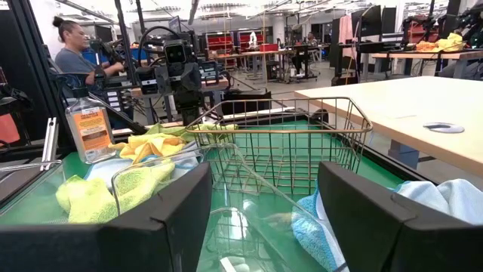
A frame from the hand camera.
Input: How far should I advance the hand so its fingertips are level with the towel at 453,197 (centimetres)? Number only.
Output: 16.1
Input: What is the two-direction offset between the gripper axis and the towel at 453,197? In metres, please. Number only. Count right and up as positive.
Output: 0.253, -0.121
